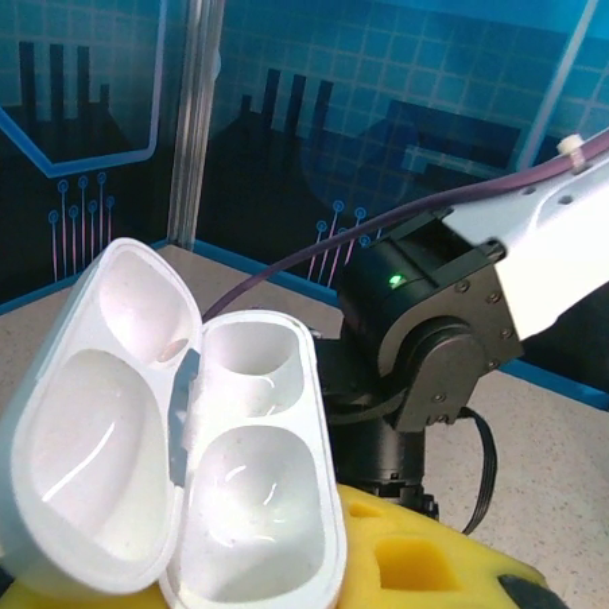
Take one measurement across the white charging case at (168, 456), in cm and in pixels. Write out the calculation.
Actual size ≈ 4.0 cm
Edge pixels: (22, 384), (345, 543)
Size in the image = √((345 − 22)² + (543 − 384)²) = 360 px
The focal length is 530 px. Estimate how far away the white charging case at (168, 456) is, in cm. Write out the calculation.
Distance = focal length × actual size / size in the image = 530 × 4.0 / 360 = 5.9 cm
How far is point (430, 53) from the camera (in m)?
0.68
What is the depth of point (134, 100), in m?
0.76
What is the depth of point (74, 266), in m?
0.78
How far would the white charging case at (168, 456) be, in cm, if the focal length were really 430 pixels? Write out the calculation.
Distance = focal length × actual size / size in the image = 430 × 4.0 / 360 = 4.8 cm
